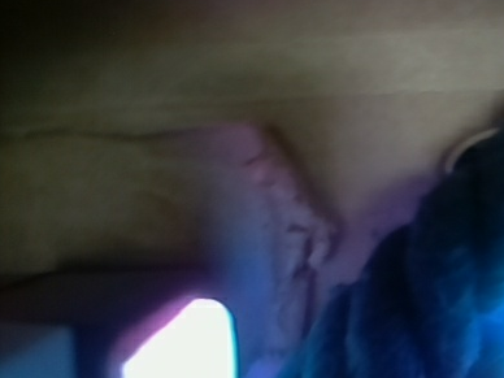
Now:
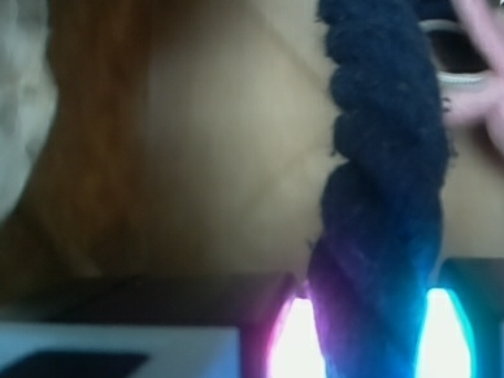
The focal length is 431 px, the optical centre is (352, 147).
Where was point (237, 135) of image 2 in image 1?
out of view
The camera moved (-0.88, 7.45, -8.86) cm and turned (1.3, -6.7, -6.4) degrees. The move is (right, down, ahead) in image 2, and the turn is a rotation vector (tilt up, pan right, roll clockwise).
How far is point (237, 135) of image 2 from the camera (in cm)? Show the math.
Match in image 1: out of view, so can't triangulate
Depth ≈ 14.5 cm
